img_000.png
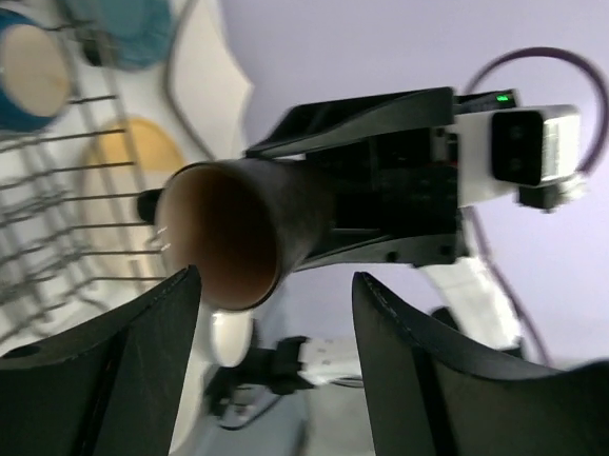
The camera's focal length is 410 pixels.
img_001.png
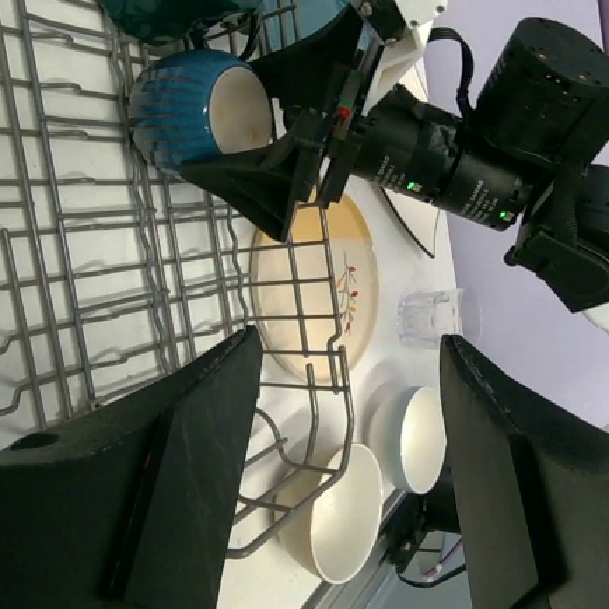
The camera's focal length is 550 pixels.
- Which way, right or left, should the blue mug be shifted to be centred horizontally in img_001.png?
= right
